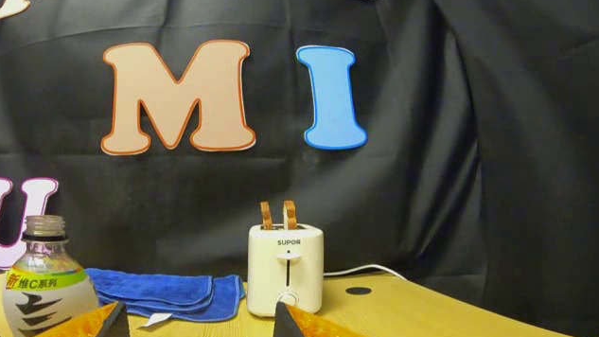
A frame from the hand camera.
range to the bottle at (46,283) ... 104 mm
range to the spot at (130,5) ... 661 mm
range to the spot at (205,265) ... 607 mm
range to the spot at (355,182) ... 680 mm
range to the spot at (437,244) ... 687 mm
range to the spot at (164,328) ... 330 mm
